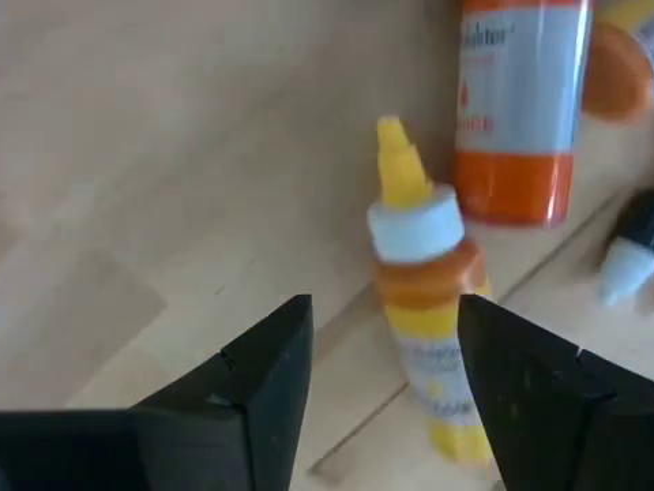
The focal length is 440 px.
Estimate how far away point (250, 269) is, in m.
0.148
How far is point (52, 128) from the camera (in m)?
0.122
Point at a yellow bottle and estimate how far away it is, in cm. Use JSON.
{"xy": [416, 278], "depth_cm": 13.2}
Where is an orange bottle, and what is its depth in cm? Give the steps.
Pixel: (517, 116)
Endpoints: (458, 109), (577, 114)
Size in the image = √((577 - 458)² + (114 - 109)²) = 119 px
True size ≈ 3.3 cm
Distance = focal length · true size / size in the image = 440 · 3.3 / 119 = 12.2 cm
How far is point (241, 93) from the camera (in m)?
0.131
